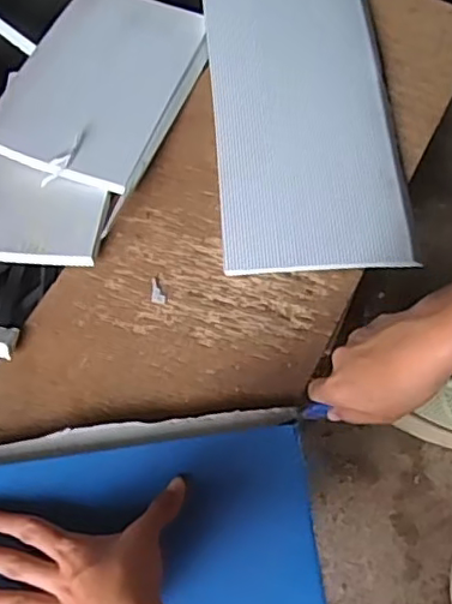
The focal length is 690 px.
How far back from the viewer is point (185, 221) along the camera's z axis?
1.981 feet

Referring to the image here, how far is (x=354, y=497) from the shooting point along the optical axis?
588 mm

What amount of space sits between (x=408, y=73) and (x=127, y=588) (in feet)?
1.687

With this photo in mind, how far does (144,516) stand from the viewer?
465 millimetres

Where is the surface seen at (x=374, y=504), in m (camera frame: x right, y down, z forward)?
(0.126, 0.171, 0.587)

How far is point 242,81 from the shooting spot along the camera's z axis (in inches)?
25.37

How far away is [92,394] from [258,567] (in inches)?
7.13

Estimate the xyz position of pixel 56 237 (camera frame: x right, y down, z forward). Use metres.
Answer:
(-0.140, -0.054, 0.581)

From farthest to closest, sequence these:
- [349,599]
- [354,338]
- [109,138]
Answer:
[109,138], [349,599], [354,338]

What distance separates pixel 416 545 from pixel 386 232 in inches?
10.34

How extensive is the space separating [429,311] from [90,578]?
0.258 m

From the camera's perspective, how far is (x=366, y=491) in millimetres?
590

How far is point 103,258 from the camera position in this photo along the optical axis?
0.592 metres

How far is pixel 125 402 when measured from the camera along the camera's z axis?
0.546 meters

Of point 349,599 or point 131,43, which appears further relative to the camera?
point 131,43

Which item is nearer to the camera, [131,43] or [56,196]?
[56,196]

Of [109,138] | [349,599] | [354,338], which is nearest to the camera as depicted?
[354,338]

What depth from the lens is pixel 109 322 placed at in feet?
1.870

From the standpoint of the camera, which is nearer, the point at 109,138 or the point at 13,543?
the point at 13,543

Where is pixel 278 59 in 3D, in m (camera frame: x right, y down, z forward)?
(0.050, -0.231, 0.648)

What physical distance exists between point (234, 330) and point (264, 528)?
15.7 centimetres

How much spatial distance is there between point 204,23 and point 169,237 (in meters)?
0.232

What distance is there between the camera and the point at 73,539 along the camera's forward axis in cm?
45.8
